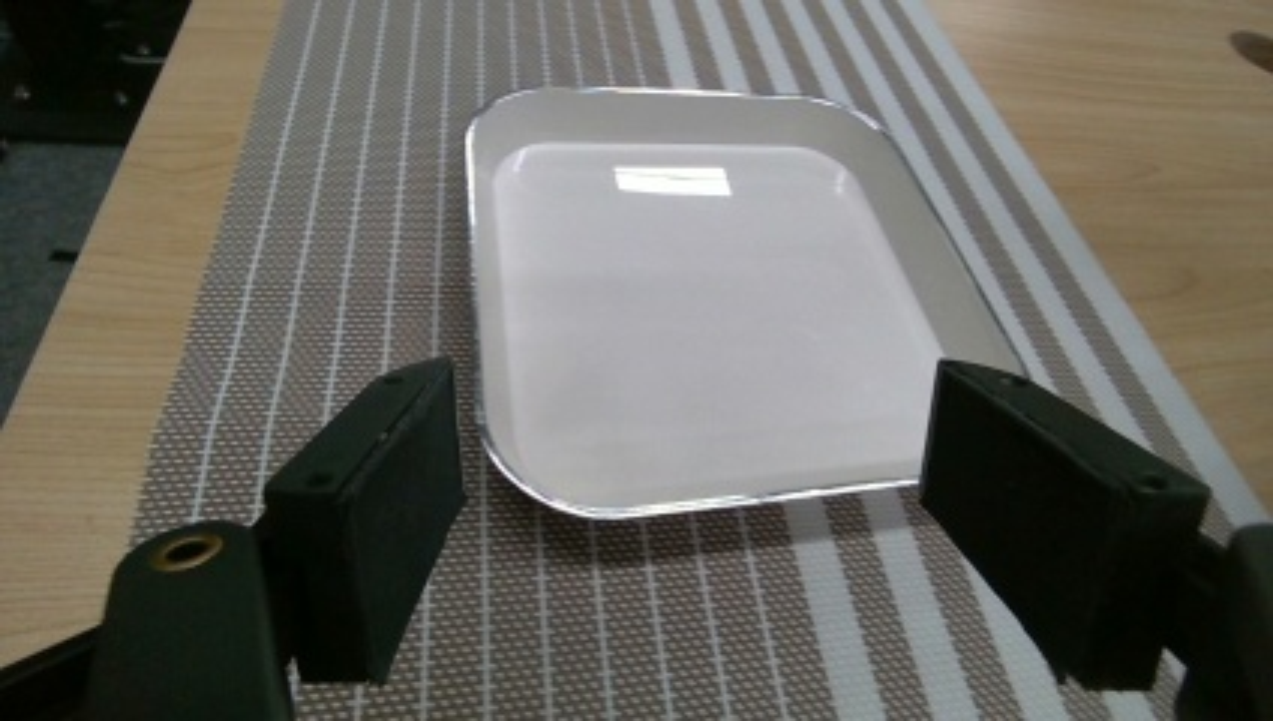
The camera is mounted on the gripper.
[INFO] the white tray measured width: 15.8 cm.
